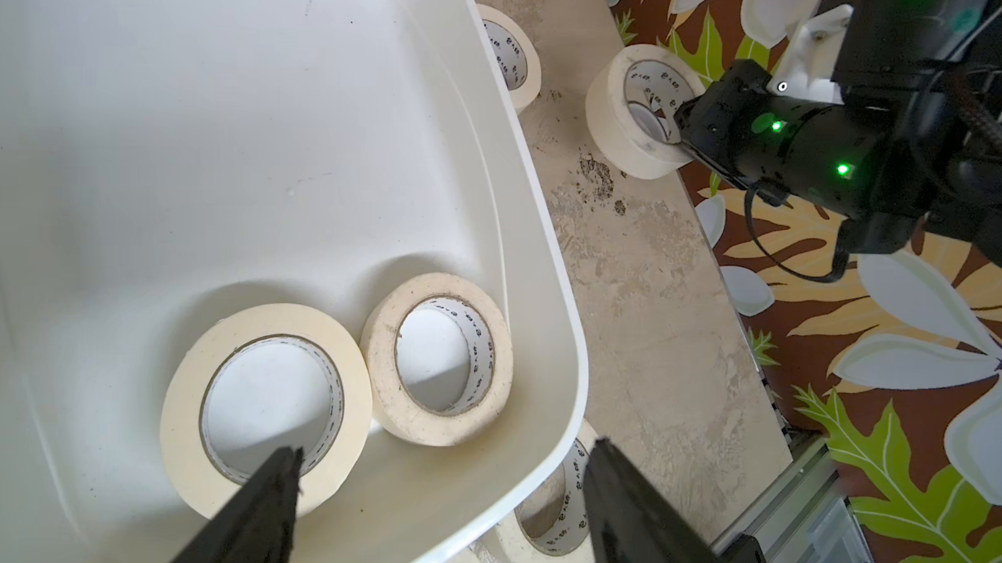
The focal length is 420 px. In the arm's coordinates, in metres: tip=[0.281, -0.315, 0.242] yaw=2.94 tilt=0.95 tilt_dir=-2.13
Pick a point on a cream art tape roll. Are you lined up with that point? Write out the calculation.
Cream art tape roll: at (645, 83)
Going straight down, the gripper lands at: (303, 438)
Offset right in the picture: about 0.268 m
Offset up in the picture: about 0.297 m
Picture right, in the arm's axes = (cos(yaw), sin(yaw)) = (cos(2.94), sin(2.94)) = (-0.980, 0.200)
Picture up, in the arm's axes = (-sin(yaw), cos(yaw)) = (-0.200, -0.980)
Move = offset right * picture right + offset up * picture up = 0.268 * (-0.980, 0.200) + 0.297 * (-0.200, -0.980) = (-0.322, -0.237) m
New position = tip + move = (0.281, -0.315) + (-0.322, -0.237) = (-0.041, -0.552) m
Length of the move = sqrt((-0.322)^2 + (-0.237)^2) = 0.400 m
Lined up (within 0.02 m)? 0.400 >= 0.02, so no
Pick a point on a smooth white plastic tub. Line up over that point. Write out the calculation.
Smooth white plastic tub: at (205, 114)
Going straight down, the gripper lands at: (303, 438)
Offset right in the picture: about -0.100 m
Offset up in the picture: about 0.211 m
Picture right, in the arm's axes = (cos(yaw), sin(yaw)) = (cos(2.94), sin(2.94)) = (-0.980, 0.200)
Picture up, in the arm's axes = (-sin(yaw), cos(yaw)) = (-0.200, -0.980)
Move = offset right * picture right + offset up * picture up = -0.100 * (-0.980, 0.200) + 0.211 * (-0.200, -0.980) = (0.056, -0.227) m
New position = tip + move = (0.281, -0.315) + (0.056, -0.227) = (0.337, -0.542) m
Length of the move = sqrt(0.056^2 + (-0.227)^2) = 0.234 m
Already lined up (within 0.02 m)? 0.234 >= 0.02, so no
